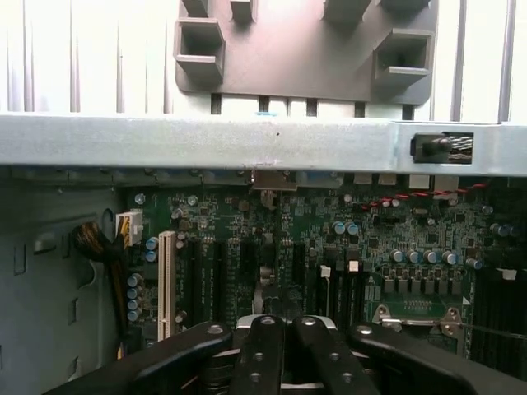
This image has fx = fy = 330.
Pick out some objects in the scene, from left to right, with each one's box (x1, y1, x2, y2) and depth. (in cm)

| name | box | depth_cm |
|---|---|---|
| green computer motherboard | [127, 175, 527, 357] | 24.5 |
| gray plastic bracket | [175, 0, 438, 105] | 26.1 |

